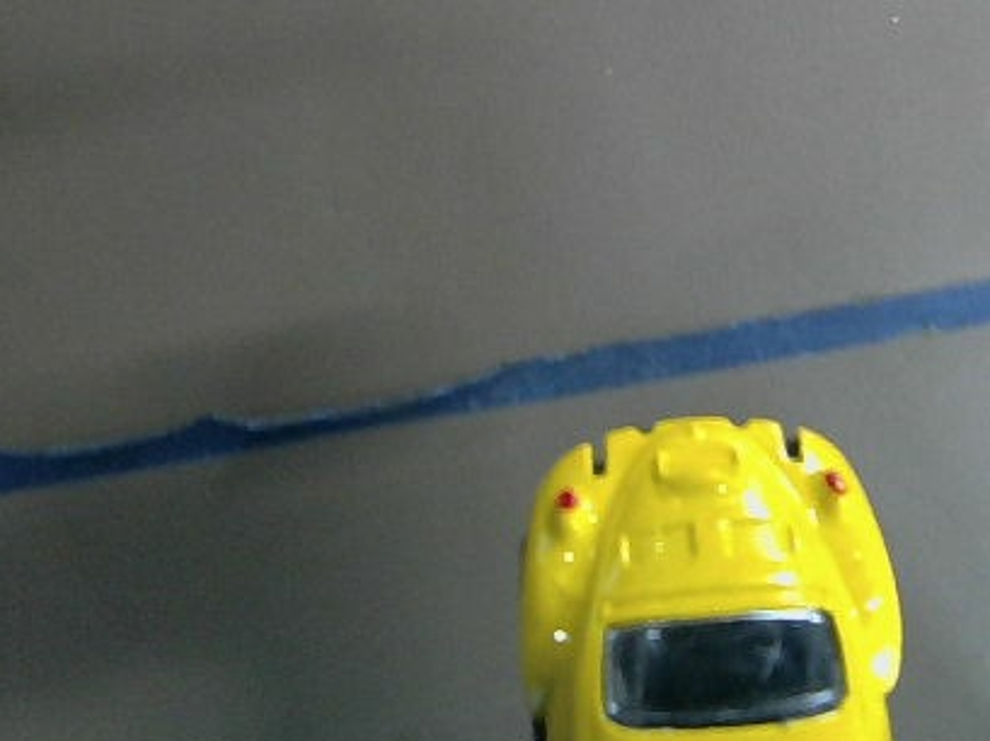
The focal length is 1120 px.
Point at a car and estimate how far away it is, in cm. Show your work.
Pixel: (712, 618)
Edges: (524, 605), (899, 605)
Apparent span = 899 - 524 = 375 px
Actual span ≈ 4.7 cm
Distance = focal length * actual span / apparent span = 1120 * 4.7 / 375 = 14.0 cm
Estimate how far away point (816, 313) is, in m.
0.243
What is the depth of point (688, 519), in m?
0.140
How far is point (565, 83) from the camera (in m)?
0.240
